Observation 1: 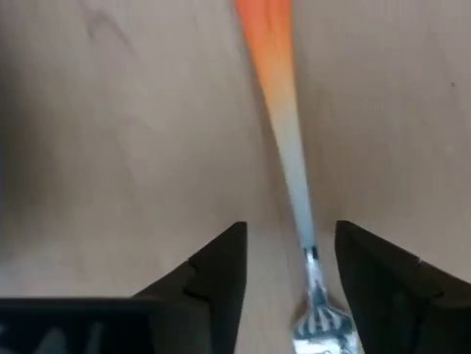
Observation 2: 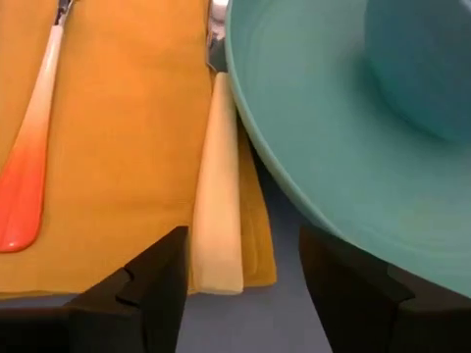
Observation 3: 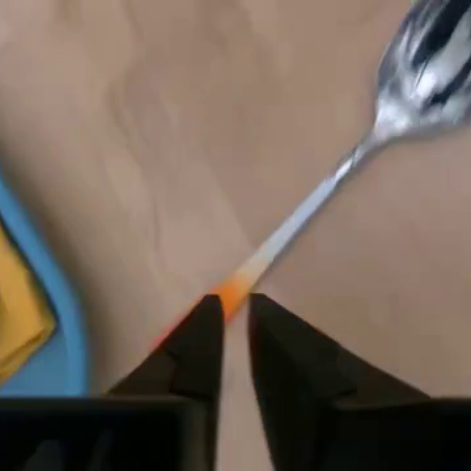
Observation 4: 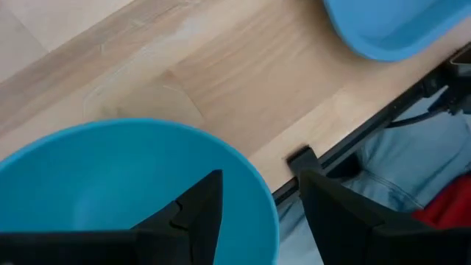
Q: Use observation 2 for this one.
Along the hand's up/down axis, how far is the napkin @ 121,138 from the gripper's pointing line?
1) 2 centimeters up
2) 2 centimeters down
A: 1
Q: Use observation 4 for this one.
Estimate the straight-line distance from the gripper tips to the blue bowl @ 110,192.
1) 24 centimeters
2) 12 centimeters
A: 2
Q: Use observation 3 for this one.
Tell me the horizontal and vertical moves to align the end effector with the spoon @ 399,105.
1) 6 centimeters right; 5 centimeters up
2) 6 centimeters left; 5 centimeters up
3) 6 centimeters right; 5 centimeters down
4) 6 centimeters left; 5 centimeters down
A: 1
